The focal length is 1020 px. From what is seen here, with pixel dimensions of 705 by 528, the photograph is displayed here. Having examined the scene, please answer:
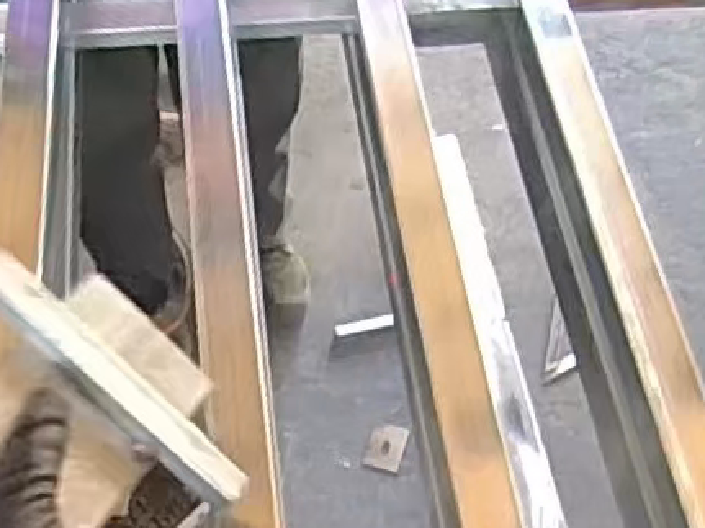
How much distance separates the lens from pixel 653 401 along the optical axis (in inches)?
25.99

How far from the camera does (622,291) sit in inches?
27.58

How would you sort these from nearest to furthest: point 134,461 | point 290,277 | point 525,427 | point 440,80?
point 134,461 < point 525,427 < point 290,277 < point 440,80

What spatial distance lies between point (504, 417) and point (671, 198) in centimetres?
66.9

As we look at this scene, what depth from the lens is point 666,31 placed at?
2231 mm

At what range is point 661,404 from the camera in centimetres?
65.6

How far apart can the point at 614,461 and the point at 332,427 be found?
96.5 cm

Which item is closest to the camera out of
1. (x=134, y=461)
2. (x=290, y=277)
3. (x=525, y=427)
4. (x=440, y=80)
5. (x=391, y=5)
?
(x=134, y=461)

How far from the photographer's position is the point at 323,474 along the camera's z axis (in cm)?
162.6

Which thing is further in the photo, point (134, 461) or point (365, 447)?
point (365, 447)

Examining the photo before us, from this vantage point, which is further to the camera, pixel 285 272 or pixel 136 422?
pixel 285 272

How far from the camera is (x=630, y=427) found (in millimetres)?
692

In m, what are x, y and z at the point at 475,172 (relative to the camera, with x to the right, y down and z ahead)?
(0.244, -0.181, 2.015)

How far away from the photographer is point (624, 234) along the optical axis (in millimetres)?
739

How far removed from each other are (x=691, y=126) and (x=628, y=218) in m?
1.458

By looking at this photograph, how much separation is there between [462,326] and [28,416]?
28.9cm

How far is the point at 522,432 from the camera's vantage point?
1611 mm

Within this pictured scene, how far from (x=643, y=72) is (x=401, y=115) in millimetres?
1555

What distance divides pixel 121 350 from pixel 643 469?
0.350m

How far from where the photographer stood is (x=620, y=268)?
71.1 cm

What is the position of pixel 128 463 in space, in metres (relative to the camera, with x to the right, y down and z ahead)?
(-0.122, 0.109, 0.561)

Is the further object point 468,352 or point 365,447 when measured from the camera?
point 365,447

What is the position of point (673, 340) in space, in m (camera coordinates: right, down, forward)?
(0.218, 0.052, 0.682)
